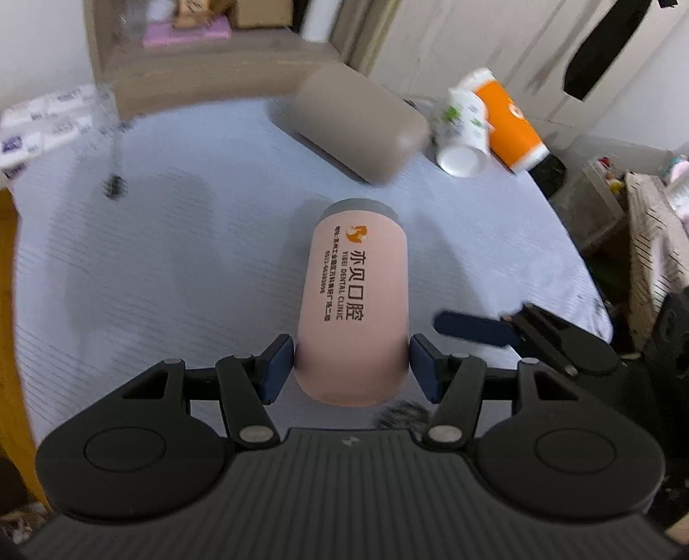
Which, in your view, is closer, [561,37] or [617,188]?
[561,37]

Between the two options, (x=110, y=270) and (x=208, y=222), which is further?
(x=208, y=222)

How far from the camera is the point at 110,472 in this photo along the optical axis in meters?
0.040

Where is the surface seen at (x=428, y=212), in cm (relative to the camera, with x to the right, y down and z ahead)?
(7.5, -5.1, 29.2)

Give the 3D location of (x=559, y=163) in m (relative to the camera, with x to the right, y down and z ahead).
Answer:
(0.890, -0.435, 1.091)

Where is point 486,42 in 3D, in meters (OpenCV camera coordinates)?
(0.294, -0.478, 0.516)

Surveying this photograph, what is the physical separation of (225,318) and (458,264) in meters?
0.198

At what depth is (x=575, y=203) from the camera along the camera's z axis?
2.995 ft

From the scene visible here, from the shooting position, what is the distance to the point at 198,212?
21.8 centimetres

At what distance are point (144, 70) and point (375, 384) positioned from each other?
1.945 feet

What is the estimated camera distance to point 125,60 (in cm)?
38.7

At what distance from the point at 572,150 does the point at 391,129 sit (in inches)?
55.34

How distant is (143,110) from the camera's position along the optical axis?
449 mm

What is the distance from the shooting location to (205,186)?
22.8 centimetres

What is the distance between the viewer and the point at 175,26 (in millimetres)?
418

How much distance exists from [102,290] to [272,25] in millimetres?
615

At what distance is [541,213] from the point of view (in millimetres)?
367

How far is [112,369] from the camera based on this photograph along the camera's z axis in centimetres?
15.2

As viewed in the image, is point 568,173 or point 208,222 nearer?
point 208,222

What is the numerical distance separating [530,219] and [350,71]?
10.75 inches

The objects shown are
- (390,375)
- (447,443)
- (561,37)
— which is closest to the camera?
(447,443)

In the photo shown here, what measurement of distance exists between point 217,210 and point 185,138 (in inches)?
3.45

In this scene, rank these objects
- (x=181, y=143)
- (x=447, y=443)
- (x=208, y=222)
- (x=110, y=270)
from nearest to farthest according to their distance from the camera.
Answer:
(x=447, y=443) → (x=110, y=270) → (x=208, y=222) → (x=181, y=143)
